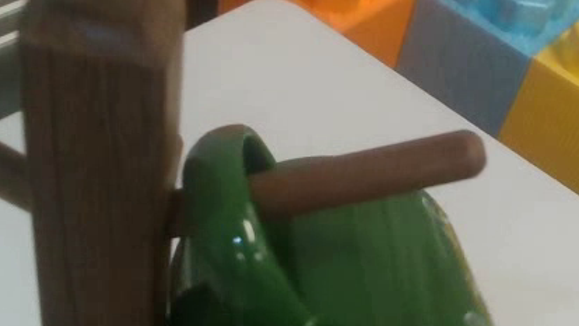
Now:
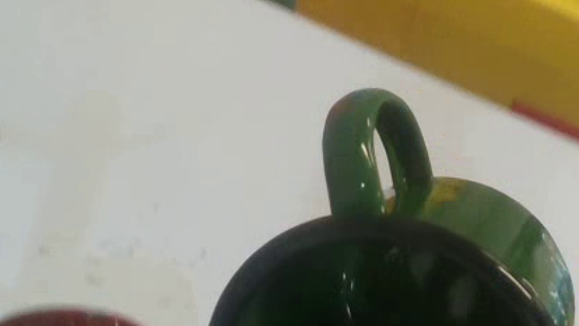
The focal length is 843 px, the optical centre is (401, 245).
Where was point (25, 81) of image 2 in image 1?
hidden
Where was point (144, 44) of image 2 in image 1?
hidden
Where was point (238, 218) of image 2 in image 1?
out of view
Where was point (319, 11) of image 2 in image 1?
hidden
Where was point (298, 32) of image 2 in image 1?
[534, 179]
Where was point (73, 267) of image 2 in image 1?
out of view
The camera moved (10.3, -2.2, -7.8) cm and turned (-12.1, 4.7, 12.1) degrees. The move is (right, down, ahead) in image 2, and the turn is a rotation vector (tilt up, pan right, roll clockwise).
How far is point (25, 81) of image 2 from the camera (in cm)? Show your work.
Match in image 1: hidden, so can't triangulate
Estimated depth: about 59.9 cm
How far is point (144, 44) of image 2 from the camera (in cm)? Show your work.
Match in image 1: hidden, so can't triangulate
Estimated depth: about 64.0 cm
